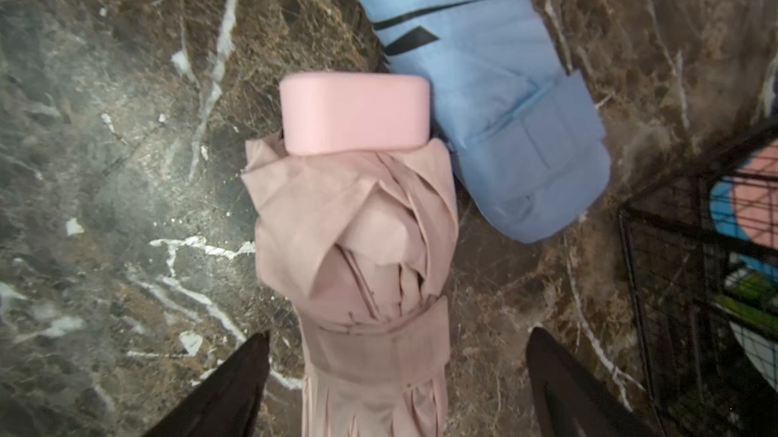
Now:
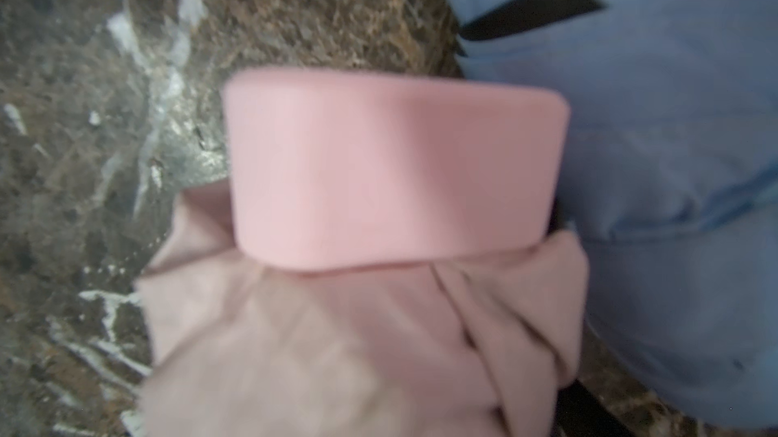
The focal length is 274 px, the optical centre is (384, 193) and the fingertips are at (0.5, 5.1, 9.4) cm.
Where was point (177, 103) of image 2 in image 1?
[217, 104]
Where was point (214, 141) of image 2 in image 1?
[242, 125]
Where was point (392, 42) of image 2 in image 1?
[347, 57]
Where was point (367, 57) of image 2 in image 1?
[334, 67]
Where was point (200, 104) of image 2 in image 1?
[232, 103]
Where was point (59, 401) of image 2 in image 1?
[132, 330]
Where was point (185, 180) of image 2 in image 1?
[222, 153]
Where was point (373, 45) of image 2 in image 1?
[337, 60]
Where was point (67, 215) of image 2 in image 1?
[142, 185]
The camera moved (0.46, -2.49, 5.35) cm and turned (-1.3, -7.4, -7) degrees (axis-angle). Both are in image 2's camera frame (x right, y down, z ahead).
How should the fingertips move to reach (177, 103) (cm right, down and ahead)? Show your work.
Same point in image 1: (217, 104)
Lens distortion: small
Without the rotation = (217, 104) rotated by (1.3, 7.4, 7) degrees = (272, 86)
Shift in x = 272 - 177 = 95 px
Pixels from centre = 272 - 384 = -112 px
Depth = (focal length × move right - pixels from centre × move ahead) / shift = (274 × 0.46 - (-112) × 5.35) / 95 = (126.04 - (-599.2)) / 95 = 725.24 / 95 = 7.6 cm
Right of the camera = (x - centre x) × depth / focal length = (177 - 384) × 7.6 / 274 = -5.7 cm
Down from the camera = (y - centre y) × depth / focal length = (103 - 193) × 7.6 / 274 = -2.5 cm
Offset = (right, down, depth) - fingertips = (-5.7, -2.5, 7.6) - (0.5, 5.1, 9.4) = (-6.2, -7.6, -1.8) cm
If I closed now, would that point be between the fingertips? no
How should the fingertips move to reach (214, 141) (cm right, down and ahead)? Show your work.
Same point in image 1: (242, 125)
Lens distortion: small
Without the rotation = (242, 125) rotated by (1.3, 7.4, 7) degrees = (293, 108)
Shift in x = 293 - 214 = 79 px
Pixels from centre = 293 - 384 = -91 px
Depth = (focal length × move right - pixels from centre × move ahead) / shift = (274 × 0.46 - (-91) × 5.35) / 79 = (126.04 - (-486.85)) / 79 = 612.89 / 79 = 7.8 cm
Right of the camera = (x - centre x) × depth / focal length = (214 - 384) × 7.8 / 274 = -4.8 cm
Down from the camera = (y - centre y) × depth / focal length = (141 - 193) × 7.8 / 274 = -1.5 cm
Offset = (right, down, depth) - fingertips = (-4.8, -1.5, 7.8) - (0.5, 5.1, 9.4) = (-5.3, -6.6, -1.6) cm
If I closed now, would that point be between the fingertips? no
